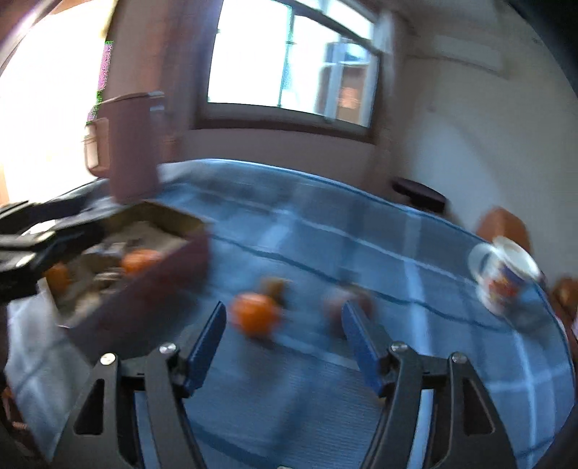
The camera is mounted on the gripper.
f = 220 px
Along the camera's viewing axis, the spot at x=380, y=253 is 311 mm out.
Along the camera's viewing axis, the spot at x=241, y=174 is 420 mm out.
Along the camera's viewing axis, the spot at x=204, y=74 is 836 mm out.
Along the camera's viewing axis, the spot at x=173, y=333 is 164 mm out.
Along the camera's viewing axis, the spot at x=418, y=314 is 208 mm out.
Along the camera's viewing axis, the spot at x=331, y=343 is 179 mm out.
